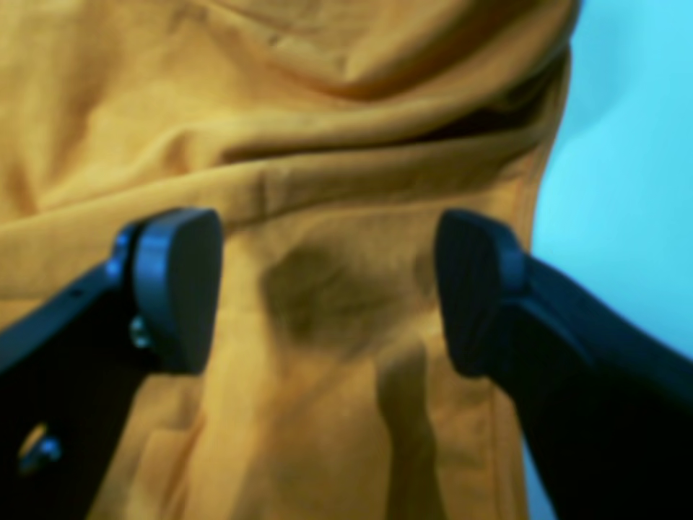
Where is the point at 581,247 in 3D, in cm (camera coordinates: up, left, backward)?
(0.5, -9.6, -16.7)

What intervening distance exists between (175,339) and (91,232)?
0.083 meters

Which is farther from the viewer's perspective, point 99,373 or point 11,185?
point 11,185

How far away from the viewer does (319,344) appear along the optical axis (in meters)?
0.146

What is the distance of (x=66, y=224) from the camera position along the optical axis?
132mm

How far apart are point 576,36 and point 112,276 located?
0.676 feet

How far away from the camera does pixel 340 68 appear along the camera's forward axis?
0.462 feet

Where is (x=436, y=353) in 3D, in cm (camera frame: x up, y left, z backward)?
(-3.5, -3.4, -15.2)

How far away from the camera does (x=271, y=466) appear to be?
13.7cm

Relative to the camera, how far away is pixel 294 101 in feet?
0.490

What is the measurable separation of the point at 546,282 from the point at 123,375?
8.2 cm

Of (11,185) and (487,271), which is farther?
(11,185)

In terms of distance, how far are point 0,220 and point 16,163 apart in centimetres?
2.3

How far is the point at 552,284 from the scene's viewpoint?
0.242 ft

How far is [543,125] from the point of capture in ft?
0.507

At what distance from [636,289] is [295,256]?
139mm

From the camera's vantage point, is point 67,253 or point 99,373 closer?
point 99,373

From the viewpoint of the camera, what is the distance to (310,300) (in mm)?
146

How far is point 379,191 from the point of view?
149 millimetres

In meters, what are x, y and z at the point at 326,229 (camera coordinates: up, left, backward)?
(0.011, 0.008, -0.149)

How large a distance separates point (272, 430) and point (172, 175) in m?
0.099
